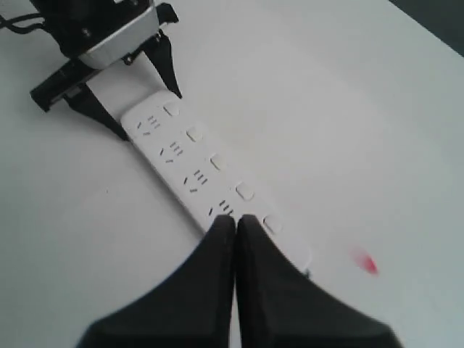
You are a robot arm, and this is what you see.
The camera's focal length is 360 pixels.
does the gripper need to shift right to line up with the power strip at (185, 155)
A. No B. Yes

A

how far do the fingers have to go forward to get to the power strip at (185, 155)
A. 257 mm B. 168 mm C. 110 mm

A

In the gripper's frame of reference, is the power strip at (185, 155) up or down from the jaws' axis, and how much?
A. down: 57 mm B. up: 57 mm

A

